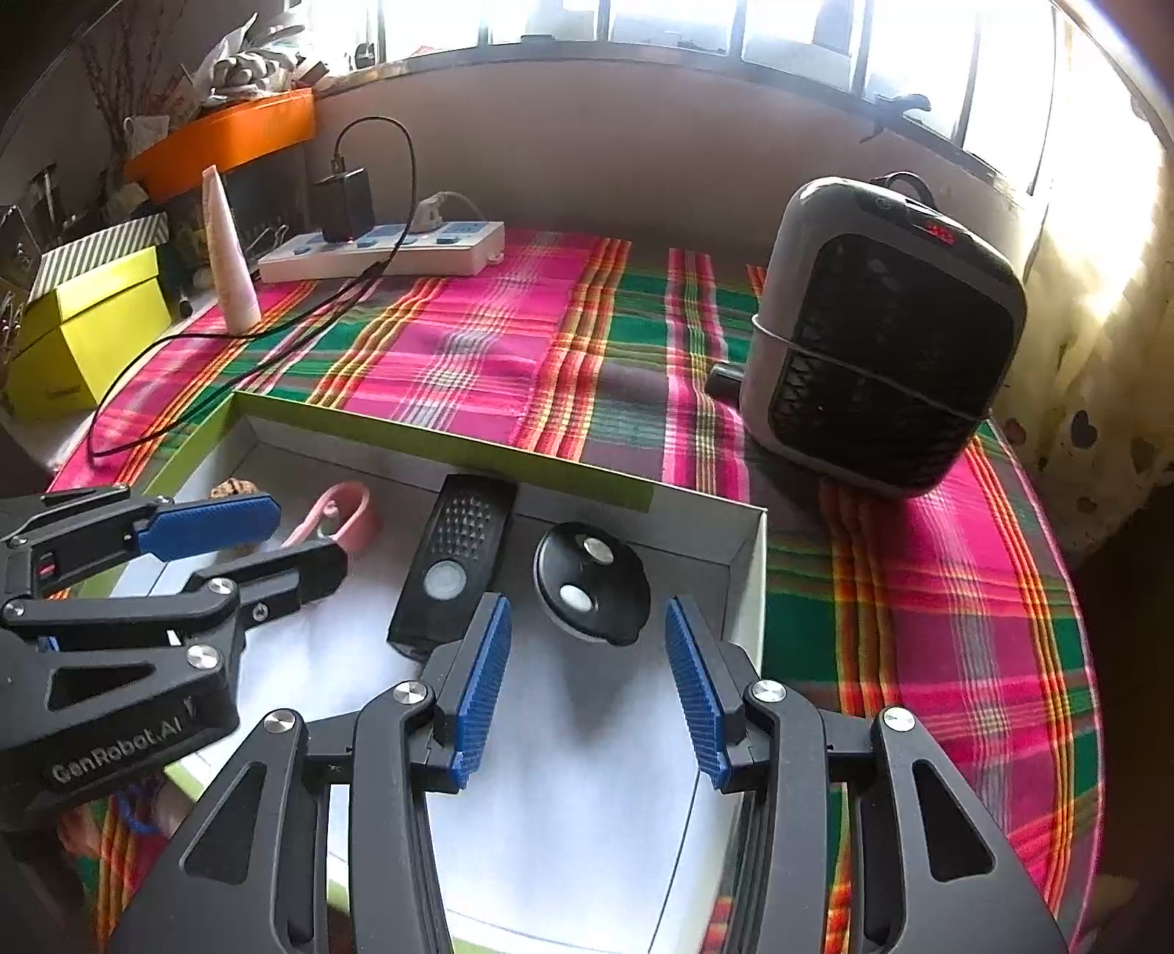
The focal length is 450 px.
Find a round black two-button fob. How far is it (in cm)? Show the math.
Location: (591, 584)
Opposite edges: (534, 556), (649, 612)
Size in pixels = √((649 - 534)² + (612 - 556)²) = 128 px
True size ≈ 4.1 cm
Distance from the camera = focal length · true size / size in pixels = 450 · 4.1 / 128 = 14.4 cm
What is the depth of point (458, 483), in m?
0.153
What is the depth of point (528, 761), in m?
0.117
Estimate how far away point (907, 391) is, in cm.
14.3
